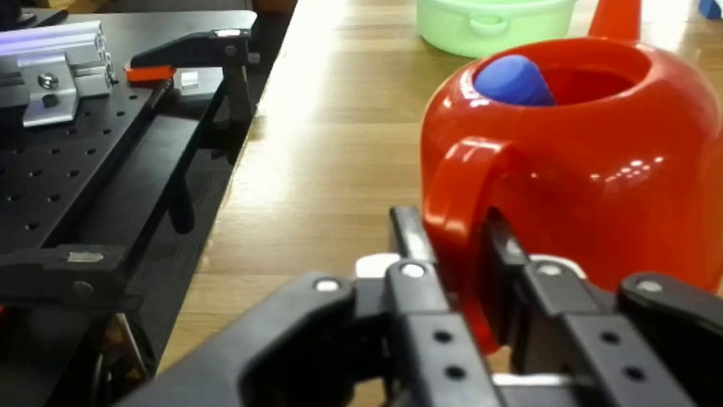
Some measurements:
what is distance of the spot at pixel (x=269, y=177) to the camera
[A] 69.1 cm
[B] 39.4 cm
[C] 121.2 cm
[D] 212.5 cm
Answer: B
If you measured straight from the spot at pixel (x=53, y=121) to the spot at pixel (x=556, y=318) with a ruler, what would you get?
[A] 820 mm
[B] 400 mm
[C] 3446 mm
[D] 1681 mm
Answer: B
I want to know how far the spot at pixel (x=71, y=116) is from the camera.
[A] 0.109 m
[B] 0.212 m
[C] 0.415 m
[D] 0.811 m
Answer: C
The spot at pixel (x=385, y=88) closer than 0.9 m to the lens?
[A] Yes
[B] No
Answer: A
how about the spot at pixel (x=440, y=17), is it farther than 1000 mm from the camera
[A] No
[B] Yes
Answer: A
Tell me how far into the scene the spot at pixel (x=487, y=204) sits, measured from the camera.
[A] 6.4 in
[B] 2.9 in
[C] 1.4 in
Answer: A
